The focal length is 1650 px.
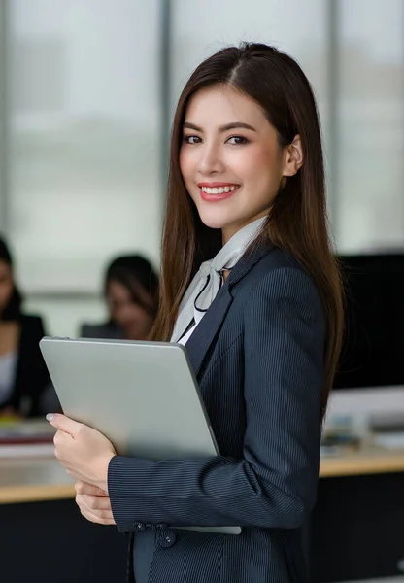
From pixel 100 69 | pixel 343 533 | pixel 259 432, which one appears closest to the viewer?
pixel 259 432

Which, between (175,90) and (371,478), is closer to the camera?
(371,478)

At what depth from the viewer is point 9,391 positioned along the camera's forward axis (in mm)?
7160

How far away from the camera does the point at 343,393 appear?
5.62 metres

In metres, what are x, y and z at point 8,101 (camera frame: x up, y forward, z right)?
(1.20, 10.43, -1.22)

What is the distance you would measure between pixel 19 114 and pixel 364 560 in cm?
584

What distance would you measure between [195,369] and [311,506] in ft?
0.98

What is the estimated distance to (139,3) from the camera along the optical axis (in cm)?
1052

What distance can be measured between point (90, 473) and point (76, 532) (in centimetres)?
206

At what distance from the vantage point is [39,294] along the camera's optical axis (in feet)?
34.9

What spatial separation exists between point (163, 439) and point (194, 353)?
148 millimetres

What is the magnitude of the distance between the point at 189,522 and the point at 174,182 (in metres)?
0.72

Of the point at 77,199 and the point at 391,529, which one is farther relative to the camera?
the point at 77,199

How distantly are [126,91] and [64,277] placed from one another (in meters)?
1.25

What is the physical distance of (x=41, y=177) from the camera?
34.6ft

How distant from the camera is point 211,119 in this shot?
2.72m

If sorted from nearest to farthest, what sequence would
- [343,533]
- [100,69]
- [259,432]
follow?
1. [259,432]
2. [343,533]
3. [100,69]

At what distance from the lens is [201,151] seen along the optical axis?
2765mm

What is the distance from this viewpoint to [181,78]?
10671mm

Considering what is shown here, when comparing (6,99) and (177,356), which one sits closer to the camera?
(177,356)

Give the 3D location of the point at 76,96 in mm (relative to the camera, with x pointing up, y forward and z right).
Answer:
(1232, 10470, -796)

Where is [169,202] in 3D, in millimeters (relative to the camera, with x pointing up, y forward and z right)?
(166, 3081, -61)

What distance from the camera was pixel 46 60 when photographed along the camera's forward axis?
34.2 ft
